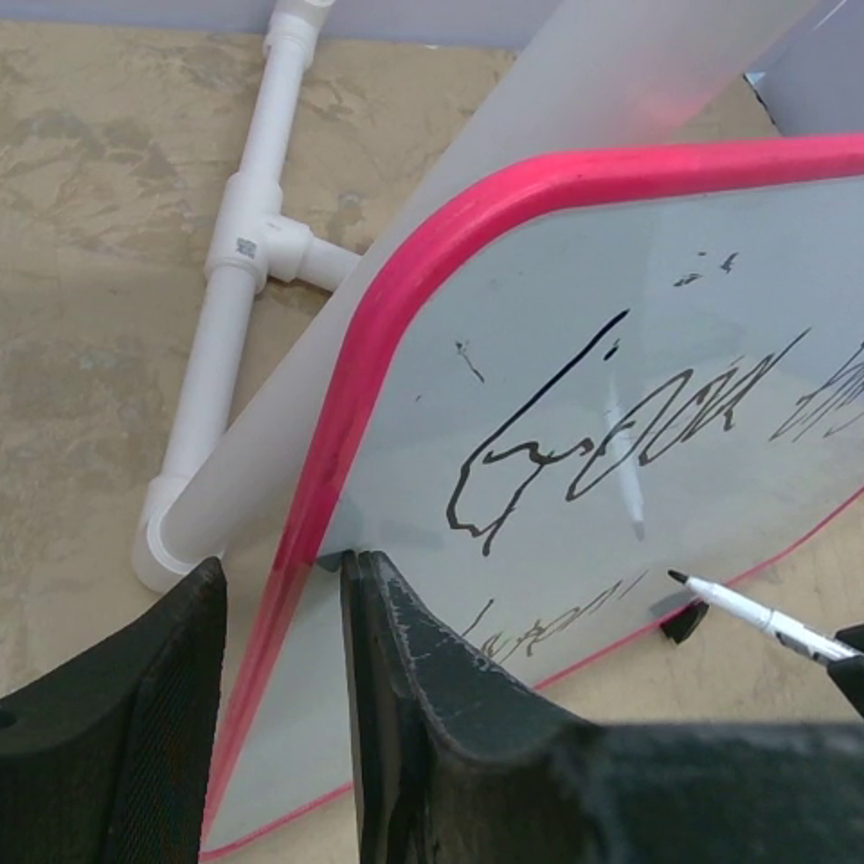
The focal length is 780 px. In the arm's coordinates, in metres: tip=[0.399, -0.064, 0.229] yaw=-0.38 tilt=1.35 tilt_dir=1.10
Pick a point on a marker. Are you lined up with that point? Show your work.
Marker: at (816, 652)
Spot straight below the gripper: (296, 565)
Gap right in the image ≈ 0.208 m
Gap up in the image ≈ 0.011 m, ignoring height (the point only appears below the landing spot because of the viewpoint)
Image right, in the arm's axes = (cos(yaw), sin(yaw)) = (cos(-0.38), sin(-0.38)) = (0.929, -0.371)
Image up, in the arm's axes = (-sin(yaw), cos(yaw)) = (0.371, 0.929)
Move = gap right × image right + gap up × image up = 0.208 × (0.929, -0.371) + 0.011 × (0.371, 0.929) = (0.197, -0.067) m
Goal = tip + move = (0.399, -0.064) + (0.197, -0.067) = (0.596, -0.131) m
Distance to move = √(0.197² + (-0.067)²) = 0.208 m
Lined up (within 0.02 m)? 0.208 ≥ 0.02, so no
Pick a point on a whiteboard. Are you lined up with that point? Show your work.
Whiteboard: at (672, 332)
Spot straight below the gripper: (296, 565)
Gap right in the image ≈ 0.058 m
Gap up in the image ≈ 0.038 m
Image right, in the arm's axes = (cos(yaw), sin(yaw)) = (cos(-0.38), sin(-0.38)) = (0.929, -0.371)
Image up, in the arm's axes = (-sin(yaw), cos(yaw)) = (0.371, 0.929)
Move = gap right × image right + gap up × image up = 0.058 × (0.929, -0.371) + 0.038 × (0.371, 0.929) = (0.068, 0.014) m
Goal = tip + move = (0.399, -0.064) + (0.068, 0.014) = (0.467, -0.050) m
Distance to move = √(0.068² + 0.014²) = 0.069 m
Lined up (within 0.02 m)? 0.069 ≥ 0.02, so no
